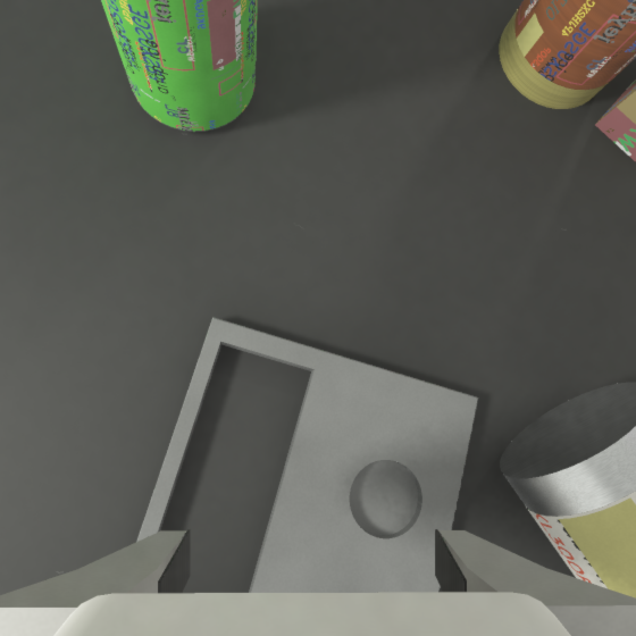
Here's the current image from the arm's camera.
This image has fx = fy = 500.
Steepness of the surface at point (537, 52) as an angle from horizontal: 90 degrees
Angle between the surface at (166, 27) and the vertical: 0 degrees
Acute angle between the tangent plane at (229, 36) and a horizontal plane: 90 degrees
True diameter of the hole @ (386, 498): 1.1 in
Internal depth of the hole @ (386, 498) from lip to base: 0.2 in
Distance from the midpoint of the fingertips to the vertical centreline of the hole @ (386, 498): 1.4 in
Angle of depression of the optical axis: 76 degrees
